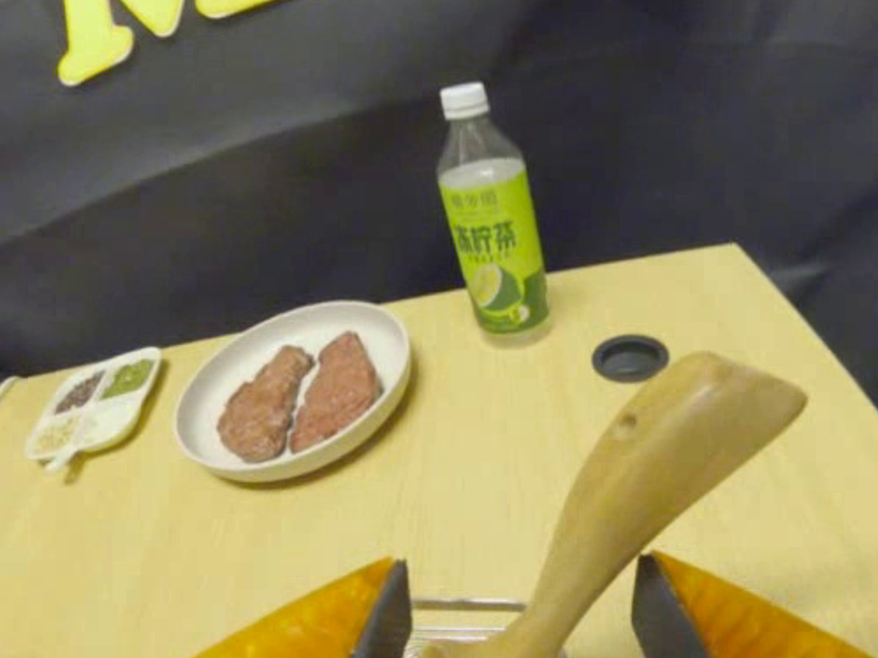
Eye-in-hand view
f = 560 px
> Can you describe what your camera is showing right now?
My camera shows a light wood-look table holding a plate with two pieces of meat, a divided dish of seasonings and a green-labelled drink bottle, with a wooden utensil near my orange-and-black gripper fingers and a dark backdrop behind.
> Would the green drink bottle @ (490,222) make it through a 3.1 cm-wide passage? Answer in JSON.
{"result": false}
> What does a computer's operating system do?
It manages the computer's hardware and lets other programs run on it.
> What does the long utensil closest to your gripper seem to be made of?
It seems to be made of light brown wood.
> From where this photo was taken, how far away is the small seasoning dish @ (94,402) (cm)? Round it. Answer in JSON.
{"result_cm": 46}
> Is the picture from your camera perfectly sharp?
No, it looks somewhat soft and blurry, with fine details smeared.
